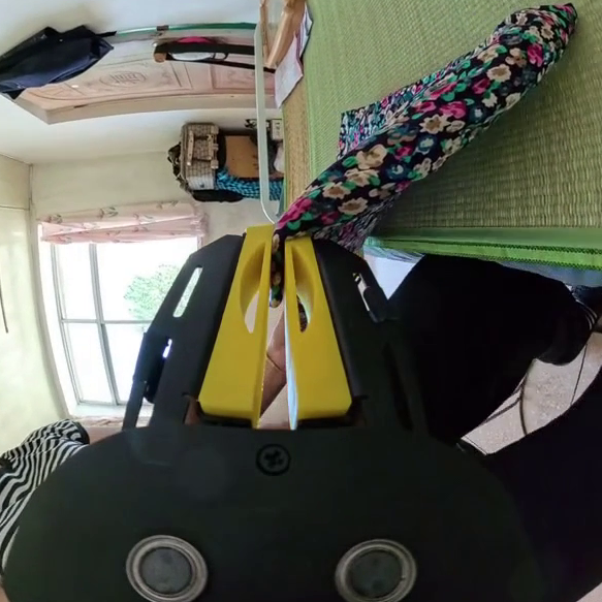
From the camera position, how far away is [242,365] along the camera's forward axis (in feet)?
0.236

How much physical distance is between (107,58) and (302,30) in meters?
0.910

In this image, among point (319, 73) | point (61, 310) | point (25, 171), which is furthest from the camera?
point (61, 310)

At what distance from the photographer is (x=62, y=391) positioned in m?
2.381

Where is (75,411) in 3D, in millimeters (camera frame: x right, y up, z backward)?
(-2371, -1340, -2528)

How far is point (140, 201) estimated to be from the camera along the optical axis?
78.75 inches

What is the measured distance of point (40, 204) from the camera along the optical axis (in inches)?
71.18

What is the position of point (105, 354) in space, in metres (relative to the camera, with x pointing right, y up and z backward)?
(-1.888, -0.614, -2.490)

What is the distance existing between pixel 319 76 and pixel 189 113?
4.274 feet

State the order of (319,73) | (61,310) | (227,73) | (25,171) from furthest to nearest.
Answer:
(61,310) → (25,171) → (227,73) → (319,73)

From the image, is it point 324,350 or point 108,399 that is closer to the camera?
point 324,350

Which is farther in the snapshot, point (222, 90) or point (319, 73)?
point (222, 90)

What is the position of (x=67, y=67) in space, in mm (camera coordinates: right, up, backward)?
(-814, 760, -570)

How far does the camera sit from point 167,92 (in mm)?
1177

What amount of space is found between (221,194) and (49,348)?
2325 mm

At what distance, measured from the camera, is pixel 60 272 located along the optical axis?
2.150 m

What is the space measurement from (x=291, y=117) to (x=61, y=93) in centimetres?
134.7

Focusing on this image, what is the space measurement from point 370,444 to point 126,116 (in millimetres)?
1885

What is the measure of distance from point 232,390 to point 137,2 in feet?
3.593

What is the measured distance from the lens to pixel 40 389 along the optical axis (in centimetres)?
211.3

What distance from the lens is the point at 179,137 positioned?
1.682 meters

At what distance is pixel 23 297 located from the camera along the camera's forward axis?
1867 millimetres

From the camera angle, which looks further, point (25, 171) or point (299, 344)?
point (25, 171)
